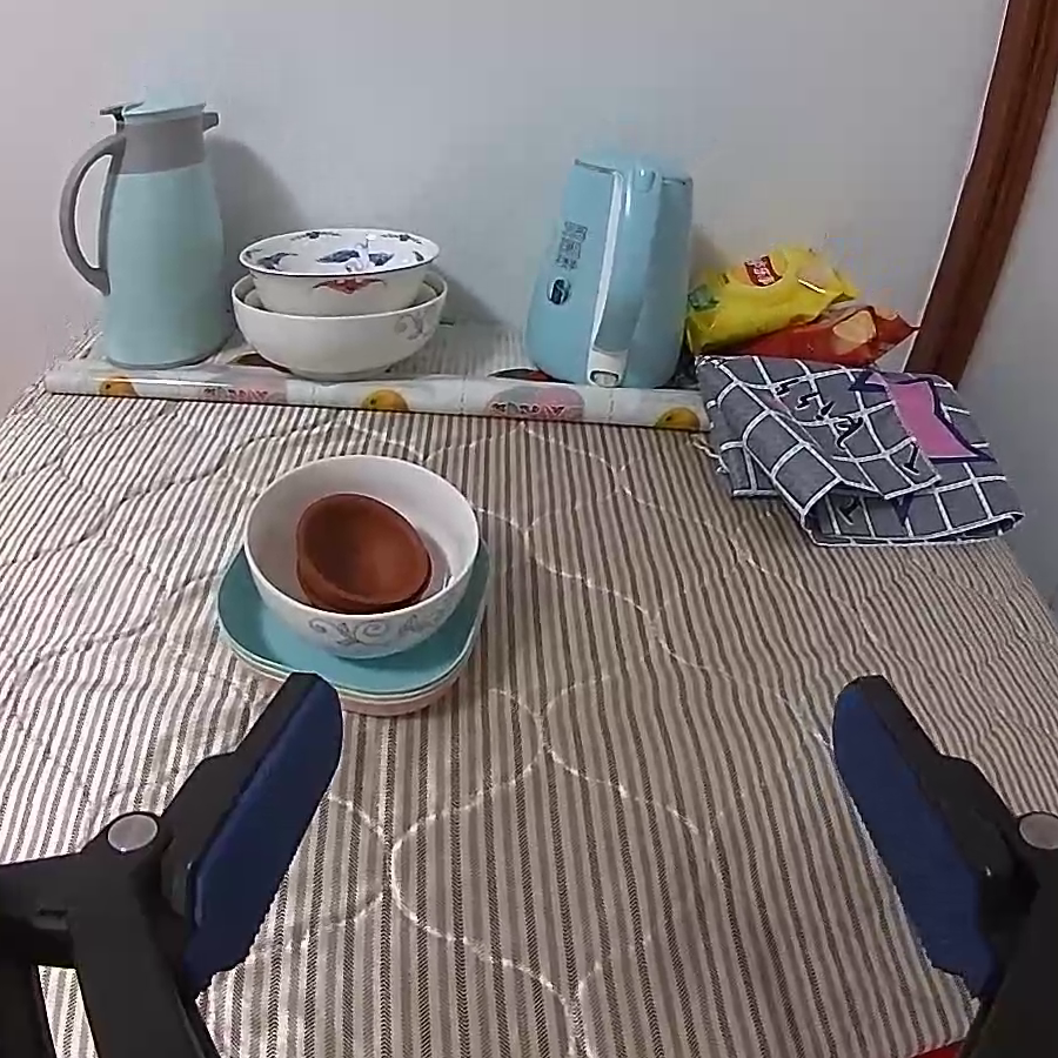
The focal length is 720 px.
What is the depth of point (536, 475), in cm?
54.2
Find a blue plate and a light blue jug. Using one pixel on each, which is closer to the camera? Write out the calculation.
Blue plate: at (269, 647), depth ≈ 33.0 cm
Light blue jug: at (609, 290), depth ≈ 53.5 cm
Comparison: 33.0 < 53.5
Closer: blue plate
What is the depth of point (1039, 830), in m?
0.072
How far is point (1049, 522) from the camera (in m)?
0.649
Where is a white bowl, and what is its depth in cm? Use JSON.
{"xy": [426, 497], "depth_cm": 39.4}
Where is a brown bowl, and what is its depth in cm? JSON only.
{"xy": [361, 556], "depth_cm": 36.8}
